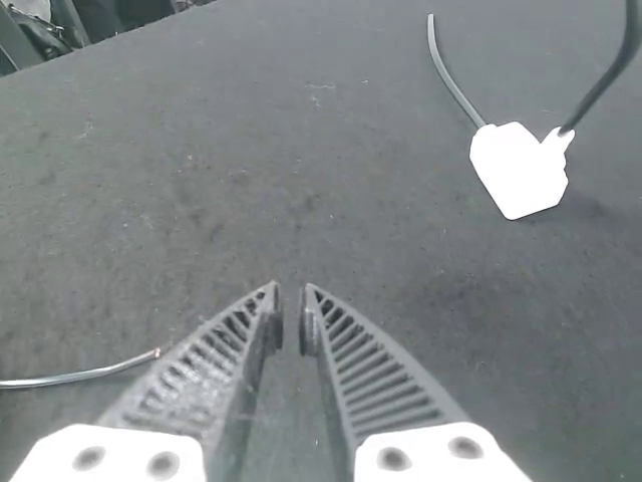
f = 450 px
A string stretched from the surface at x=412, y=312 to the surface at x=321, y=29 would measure 24.1 cm.
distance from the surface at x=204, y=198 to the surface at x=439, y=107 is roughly 15.8 cm
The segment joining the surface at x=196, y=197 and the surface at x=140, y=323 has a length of 8.2 cm.
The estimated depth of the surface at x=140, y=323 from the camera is 23.9 cm.
